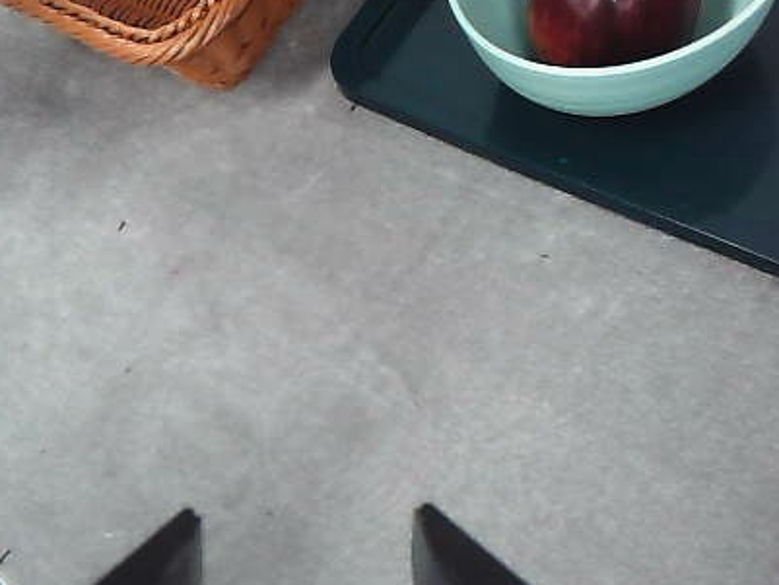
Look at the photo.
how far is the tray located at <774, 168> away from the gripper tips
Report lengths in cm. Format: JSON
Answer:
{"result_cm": 27.0}
